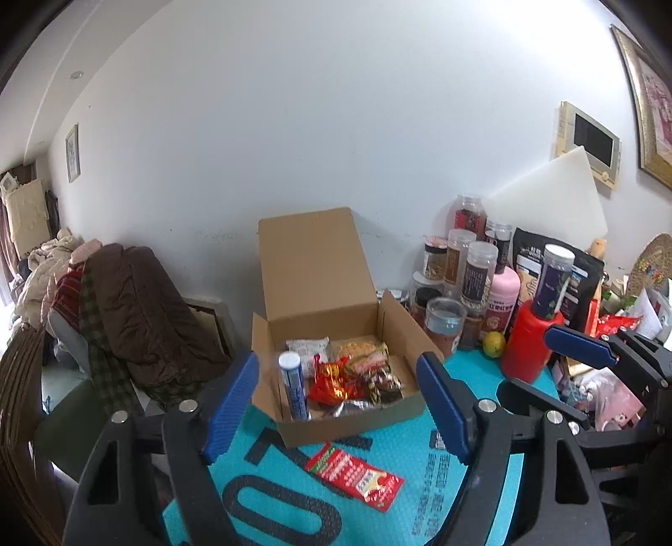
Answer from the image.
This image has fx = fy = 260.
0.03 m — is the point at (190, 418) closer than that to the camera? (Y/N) N
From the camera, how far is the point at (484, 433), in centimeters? The depth is 5.5 cm.
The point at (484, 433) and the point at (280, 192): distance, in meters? Somewhere around 0.678 m.
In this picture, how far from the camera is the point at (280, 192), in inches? Roughly 25.2 in from the viewpoint.
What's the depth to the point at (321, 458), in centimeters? Close to 30.8 cm.
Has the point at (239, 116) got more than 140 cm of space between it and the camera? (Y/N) N
